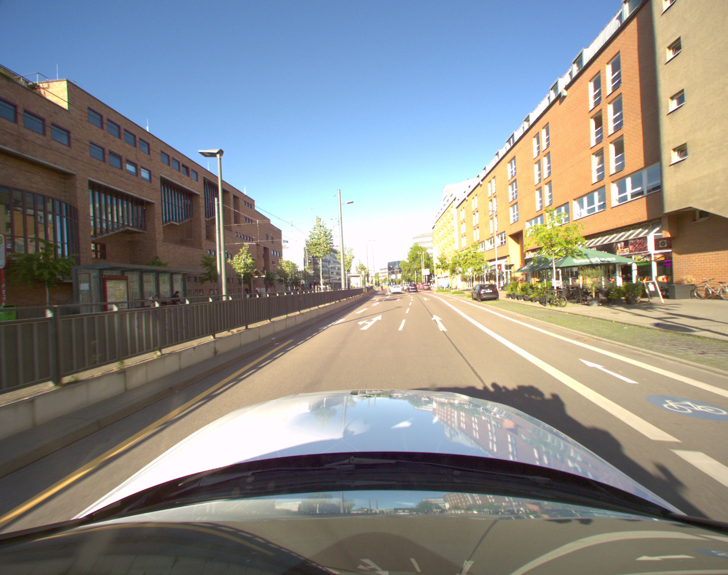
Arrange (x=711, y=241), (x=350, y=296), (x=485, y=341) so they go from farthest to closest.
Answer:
(x=350, y=296) → (x=711, y=241) → (x=485, y=341)

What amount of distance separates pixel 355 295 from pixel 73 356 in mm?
24977

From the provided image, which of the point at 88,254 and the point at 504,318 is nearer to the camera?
the point at 504,318

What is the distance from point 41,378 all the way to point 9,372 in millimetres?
300

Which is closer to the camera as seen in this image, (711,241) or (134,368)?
(134,368)

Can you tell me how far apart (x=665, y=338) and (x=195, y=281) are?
47368mm

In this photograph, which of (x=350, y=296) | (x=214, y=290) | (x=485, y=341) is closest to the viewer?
(x=485, y=341)

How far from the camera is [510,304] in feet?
65.0

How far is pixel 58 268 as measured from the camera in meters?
20.5

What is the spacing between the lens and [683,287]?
1497cm

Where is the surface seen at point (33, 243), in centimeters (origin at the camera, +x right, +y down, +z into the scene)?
(-2476, -309, 2013)

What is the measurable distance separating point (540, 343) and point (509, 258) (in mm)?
32108

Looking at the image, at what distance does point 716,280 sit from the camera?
13983 mm

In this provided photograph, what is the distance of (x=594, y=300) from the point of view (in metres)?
14.3

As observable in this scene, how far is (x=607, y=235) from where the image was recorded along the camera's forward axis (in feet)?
68.1

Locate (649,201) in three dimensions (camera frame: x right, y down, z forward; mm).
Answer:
(17098, -5106, 16625)

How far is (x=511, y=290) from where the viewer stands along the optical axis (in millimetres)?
23800

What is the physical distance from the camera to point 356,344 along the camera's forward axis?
25.3 feet

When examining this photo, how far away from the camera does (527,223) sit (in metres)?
30.8

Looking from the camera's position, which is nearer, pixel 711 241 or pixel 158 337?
pixel 158 337

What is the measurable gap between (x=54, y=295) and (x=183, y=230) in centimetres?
2177

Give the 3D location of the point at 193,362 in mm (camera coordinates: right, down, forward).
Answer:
(-3405, 1470, 5272)

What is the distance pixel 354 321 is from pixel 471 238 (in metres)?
43.7
